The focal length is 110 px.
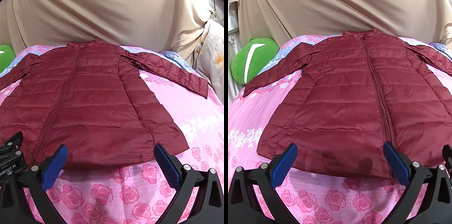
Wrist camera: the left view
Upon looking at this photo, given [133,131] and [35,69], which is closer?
[133,131]

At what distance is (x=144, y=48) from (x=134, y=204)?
0.809m

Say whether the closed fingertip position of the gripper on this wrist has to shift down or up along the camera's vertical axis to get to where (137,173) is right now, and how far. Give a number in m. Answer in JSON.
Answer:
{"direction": "down", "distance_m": 0.080}

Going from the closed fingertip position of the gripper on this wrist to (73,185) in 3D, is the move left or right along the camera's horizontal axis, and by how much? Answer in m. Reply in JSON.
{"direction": "left", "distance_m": 0.071}

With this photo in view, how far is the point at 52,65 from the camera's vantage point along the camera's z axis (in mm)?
380

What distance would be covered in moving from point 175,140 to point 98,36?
695mm

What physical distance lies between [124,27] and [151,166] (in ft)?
2.383

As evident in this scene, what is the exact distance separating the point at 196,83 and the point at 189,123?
1.082 ft

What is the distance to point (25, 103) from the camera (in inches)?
9.07

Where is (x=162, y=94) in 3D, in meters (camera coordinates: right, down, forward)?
(0.189, -0.064, 0.359)

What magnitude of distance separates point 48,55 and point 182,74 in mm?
727

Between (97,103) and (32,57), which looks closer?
(97,103)

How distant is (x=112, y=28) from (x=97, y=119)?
24.31 inches

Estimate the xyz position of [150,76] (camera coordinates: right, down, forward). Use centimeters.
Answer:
(17.6, -16.7, 44.6)

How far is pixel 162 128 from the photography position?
23.7 cm

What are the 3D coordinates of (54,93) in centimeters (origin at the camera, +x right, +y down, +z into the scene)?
(-16.4, -5.4, 26.8)

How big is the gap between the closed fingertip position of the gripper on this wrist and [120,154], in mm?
55

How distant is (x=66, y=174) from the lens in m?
0.163

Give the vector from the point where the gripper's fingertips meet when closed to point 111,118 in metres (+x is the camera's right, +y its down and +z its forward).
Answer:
(0.000, -0.027, 0.101)

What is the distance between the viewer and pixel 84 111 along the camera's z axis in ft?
0.762

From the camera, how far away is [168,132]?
230 millimetres

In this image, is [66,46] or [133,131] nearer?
[133,131]

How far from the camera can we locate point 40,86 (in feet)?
0.938

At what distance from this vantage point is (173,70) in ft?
1.531

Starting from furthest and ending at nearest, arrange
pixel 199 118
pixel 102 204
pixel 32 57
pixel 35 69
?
pixel 32 57
pixel 35 69
pixel 199 118
pixel 102 204

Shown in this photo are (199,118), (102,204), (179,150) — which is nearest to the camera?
(102,204)

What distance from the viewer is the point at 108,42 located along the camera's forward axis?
0.601 meters
